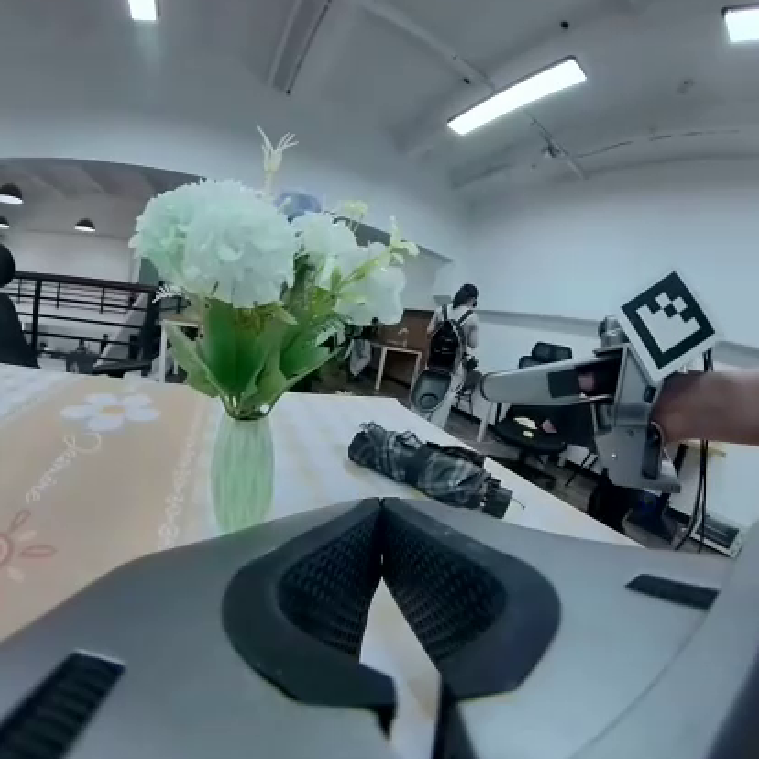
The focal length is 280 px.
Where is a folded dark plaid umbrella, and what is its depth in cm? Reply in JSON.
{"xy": [426, 464], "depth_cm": 37.6}
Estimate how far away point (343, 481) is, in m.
0.379
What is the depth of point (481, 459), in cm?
39.2
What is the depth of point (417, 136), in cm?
279.3
